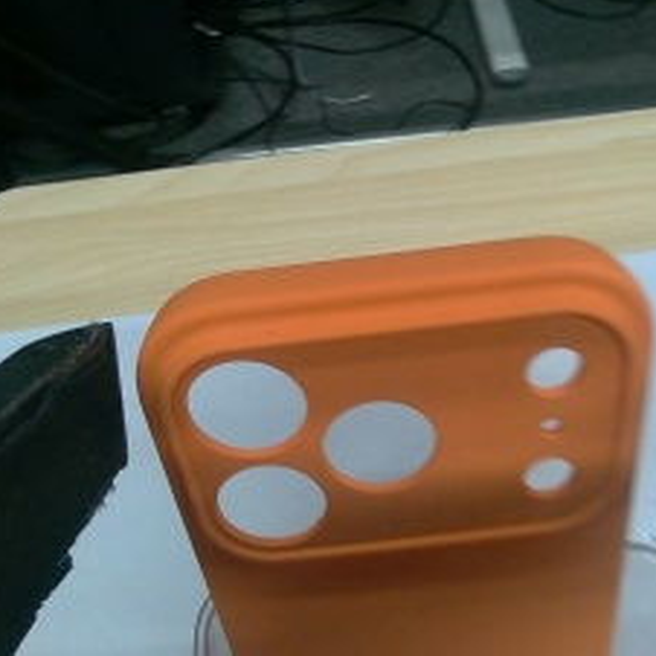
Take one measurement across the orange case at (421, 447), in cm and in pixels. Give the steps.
True span ≈ 7.1 cm
Opposite edges: (158, 447), (634, 447)
Span in the image = 634 - 158 = 476 px
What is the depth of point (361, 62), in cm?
135.2
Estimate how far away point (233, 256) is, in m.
0.294
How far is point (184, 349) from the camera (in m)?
0.086
